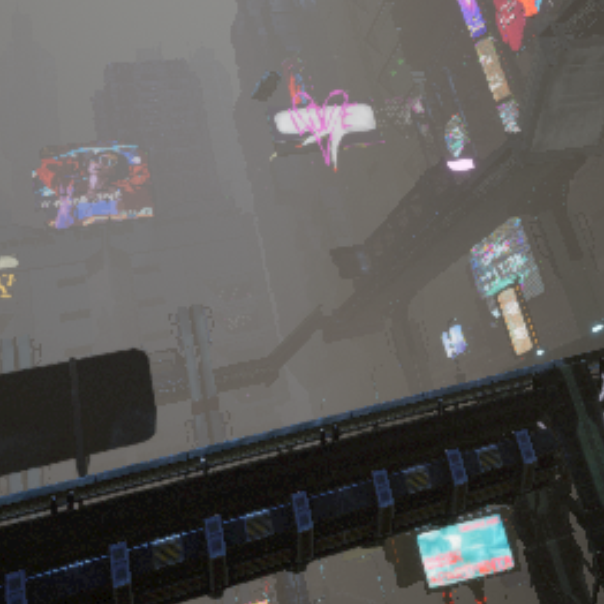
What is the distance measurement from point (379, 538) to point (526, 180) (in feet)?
104

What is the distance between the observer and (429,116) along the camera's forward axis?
210 ft

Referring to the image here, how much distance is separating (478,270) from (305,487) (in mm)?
53113

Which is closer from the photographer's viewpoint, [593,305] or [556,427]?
[556,427]

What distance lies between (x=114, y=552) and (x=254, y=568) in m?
2.14

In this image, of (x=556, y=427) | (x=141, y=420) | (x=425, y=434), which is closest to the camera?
(x=425, y=434)

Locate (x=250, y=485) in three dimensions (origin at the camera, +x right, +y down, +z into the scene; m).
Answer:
(-0.71, 2.57, 12.09)

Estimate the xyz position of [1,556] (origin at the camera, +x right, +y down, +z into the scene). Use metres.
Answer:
(-3.99, 3.22, 11.27)

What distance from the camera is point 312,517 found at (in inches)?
487

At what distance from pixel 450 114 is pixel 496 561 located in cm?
5129

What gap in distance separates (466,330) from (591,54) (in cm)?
4712

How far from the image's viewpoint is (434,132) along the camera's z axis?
208 feet

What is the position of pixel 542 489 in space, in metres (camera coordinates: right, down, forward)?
(4.58, 3.30, 14.60)

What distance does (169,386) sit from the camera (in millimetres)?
66206

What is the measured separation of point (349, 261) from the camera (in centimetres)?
5941

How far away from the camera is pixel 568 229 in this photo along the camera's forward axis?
129 ft

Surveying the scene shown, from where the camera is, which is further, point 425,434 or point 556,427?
point 556,427

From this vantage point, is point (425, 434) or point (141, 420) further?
point (141, 420)

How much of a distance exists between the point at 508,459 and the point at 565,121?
2726 cm

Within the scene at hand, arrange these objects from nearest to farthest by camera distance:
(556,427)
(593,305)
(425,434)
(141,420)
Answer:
(425,434), (556,427), (141,420), (593,305)

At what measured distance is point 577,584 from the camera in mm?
15663

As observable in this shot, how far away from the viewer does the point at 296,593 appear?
43.4 m

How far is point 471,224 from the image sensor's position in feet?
154
